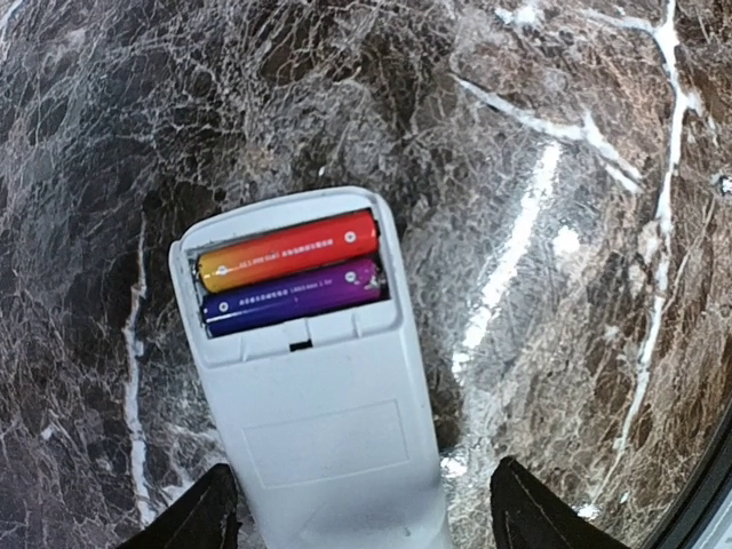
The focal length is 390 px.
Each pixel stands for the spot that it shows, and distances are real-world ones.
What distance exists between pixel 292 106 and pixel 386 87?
2.6cm

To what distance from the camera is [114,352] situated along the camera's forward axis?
102mm

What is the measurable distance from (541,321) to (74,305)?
0.14 m

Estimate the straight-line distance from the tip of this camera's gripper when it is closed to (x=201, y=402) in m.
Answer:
0.05

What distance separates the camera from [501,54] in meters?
0.10

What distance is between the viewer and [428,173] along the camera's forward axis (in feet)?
0.33

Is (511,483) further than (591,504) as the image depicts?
No

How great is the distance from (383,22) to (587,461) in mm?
159

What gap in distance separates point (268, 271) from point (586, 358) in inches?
3.93

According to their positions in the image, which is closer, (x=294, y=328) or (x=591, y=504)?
(x=294, y=328)

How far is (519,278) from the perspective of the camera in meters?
0.10

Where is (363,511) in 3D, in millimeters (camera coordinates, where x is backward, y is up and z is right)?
(-89, -61, 2)

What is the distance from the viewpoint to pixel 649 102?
0.10 metres

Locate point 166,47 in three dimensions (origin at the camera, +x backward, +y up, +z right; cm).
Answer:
(-9.4, 6.8, -5.6)

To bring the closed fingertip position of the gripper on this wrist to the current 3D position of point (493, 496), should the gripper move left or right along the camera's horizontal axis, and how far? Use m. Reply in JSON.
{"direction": "right", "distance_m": 0.032}

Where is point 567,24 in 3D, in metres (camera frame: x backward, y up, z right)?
(-0.099, 0.083, 0.070)

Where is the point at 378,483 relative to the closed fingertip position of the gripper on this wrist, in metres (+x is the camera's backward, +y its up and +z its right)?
(0.004, 0.002, 0.003)

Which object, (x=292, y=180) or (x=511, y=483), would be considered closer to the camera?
(x=511, y=483)

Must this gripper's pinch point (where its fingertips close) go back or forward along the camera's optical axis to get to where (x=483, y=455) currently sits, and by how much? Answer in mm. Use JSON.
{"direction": "forward", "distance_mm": 18}

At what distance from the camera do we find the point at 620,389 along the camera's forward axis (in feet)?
0.37

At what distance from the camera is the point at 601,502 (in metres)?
0.12

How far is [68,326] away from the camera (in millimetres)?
100

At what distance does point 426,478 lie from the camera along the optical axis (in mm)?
90

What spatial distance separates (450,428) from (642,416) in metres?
0.08
